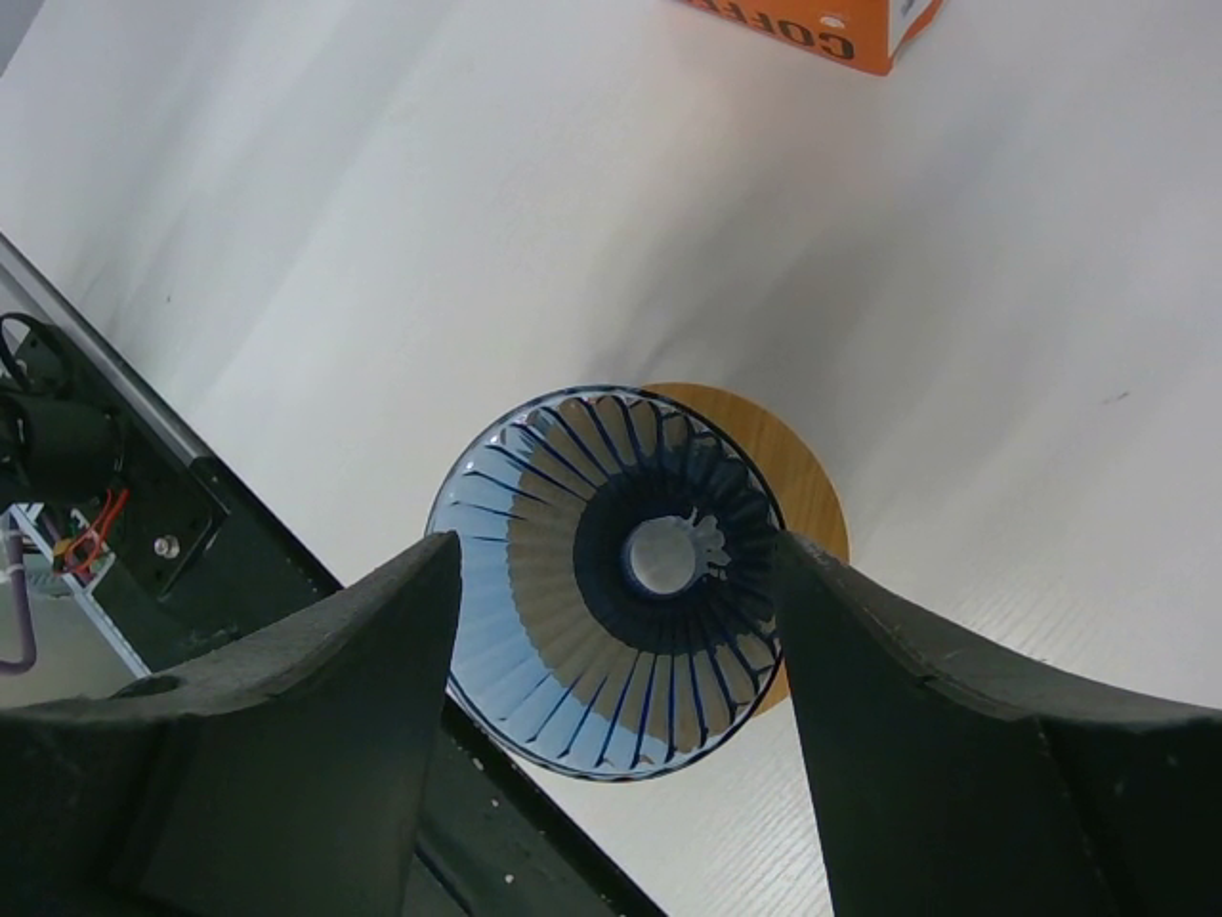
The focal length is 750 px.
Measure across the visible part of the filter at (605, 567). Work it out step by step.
True size ≈ 9.5 cm
Endpoints: (605, 388), (605, 778)
Size in pixels = 778 - 388 = 390 px
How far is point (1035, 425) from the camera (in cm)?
31.9
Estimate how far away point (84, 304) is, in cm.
48.7
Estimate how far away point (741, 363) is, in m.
0.357
